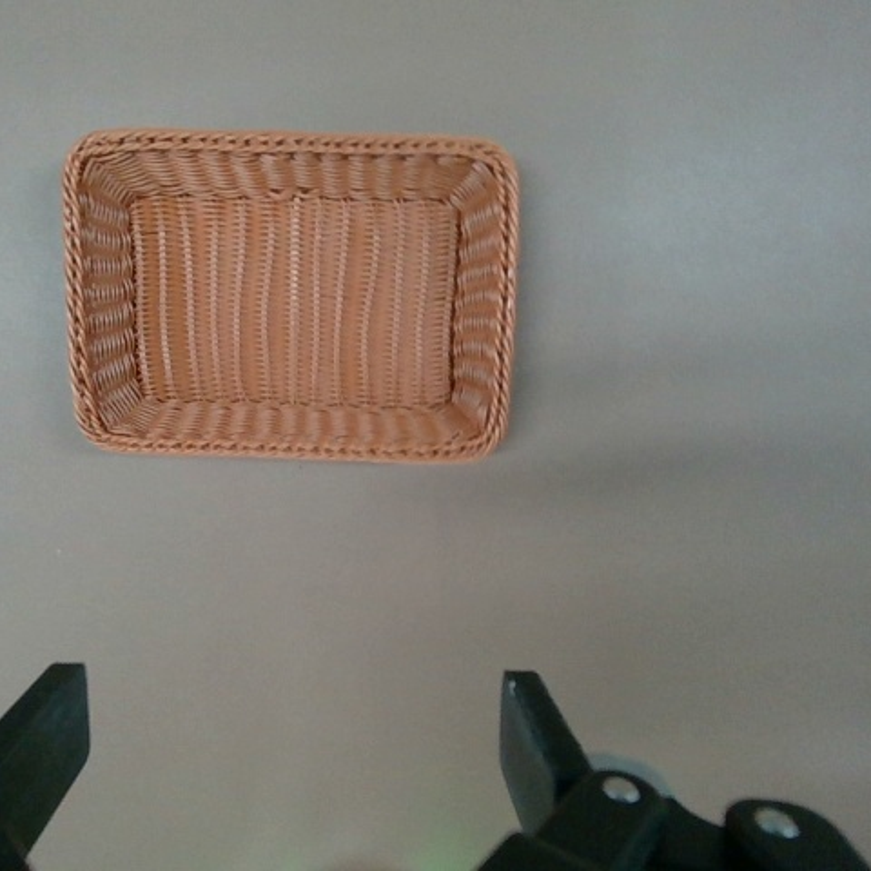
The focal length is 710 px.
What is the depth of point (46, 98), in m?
0.57
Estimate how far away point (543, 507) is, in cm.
62.8
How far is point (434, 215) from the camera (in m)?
0.58
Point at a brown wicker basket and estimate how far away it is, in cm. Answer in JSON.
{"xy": [287, 294], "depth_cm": 59.7}
